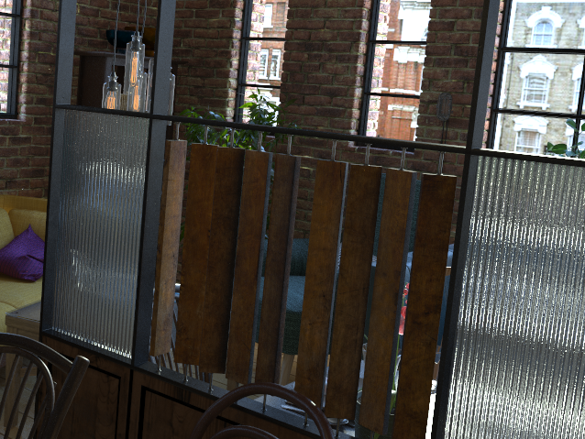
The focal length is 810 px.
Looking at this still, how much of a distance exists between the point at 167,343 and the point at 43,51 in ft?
11.3

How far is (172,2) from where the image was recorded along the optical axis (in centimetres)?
180

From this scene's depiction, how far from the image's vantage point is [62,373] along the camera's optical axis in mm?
2042

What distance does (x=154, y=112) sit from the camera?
5.94 feet

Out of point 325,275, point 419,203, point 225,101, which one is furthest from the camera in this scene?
point 225,101

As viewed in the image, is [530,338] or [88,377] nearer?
[530,338]

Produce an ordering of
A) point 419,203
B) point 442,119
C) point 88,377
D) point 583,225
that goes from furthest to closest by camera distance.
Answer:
point 442,119, point 88,377, point 419,203, point 583,225

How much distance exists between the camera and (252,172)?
1693 mm

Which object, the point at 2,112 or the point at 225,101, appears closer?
the point at 2,112

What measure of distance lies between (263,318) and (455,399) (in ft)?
1.35

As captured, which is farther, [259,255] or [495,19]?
[259,255]

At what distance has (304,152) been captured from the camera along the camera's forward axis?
5091mm

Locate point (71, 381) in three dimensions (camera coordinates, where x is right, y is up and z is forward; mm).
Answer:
(-462, -343, 1672)

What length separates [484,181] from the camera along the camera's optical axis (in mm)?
1464

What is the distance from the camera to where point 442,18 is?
458 centimetres

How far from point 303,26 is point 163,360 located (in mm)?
3212

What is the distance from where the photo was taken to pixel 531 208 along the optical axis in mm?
1427

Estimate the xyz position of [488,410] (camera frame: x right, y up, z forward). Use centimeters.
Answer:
(34, -33, 150)

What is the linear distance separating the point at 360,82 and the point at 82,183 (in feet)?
10.5

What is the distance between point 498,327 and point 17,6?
4090mm

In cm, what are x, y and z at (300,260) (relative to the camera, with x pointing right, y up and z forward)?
(4, -23, 462)

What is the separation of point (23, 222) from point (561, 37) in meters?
3.16

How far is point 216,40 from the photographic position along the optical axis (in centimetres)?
537
